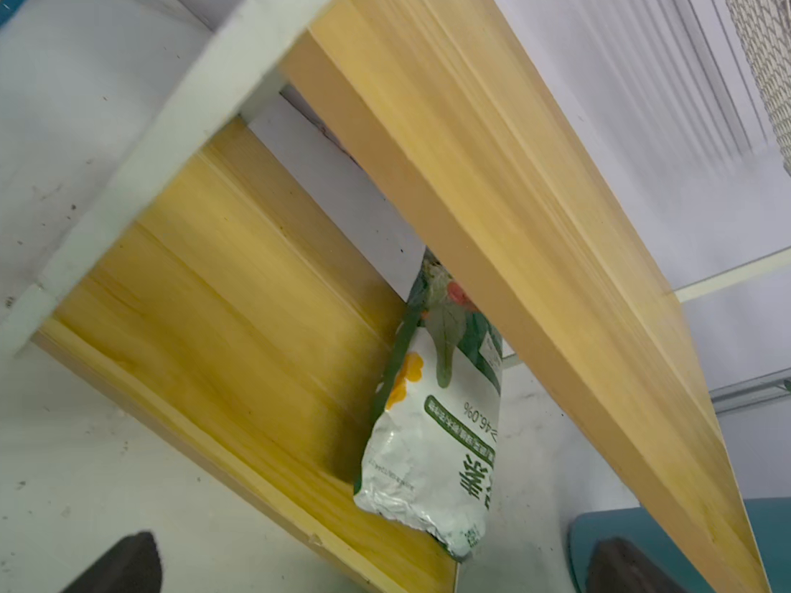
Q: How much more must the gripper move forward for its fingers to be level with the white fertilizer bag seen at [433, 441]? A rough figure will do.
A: 0.17 meters
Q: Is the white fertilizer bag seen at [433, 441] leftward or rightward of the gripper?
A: right
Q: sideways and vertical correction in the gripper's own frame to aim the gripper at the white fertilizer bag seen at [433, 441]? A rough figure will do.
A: right by 0.03 meters and down by 0.13 meters
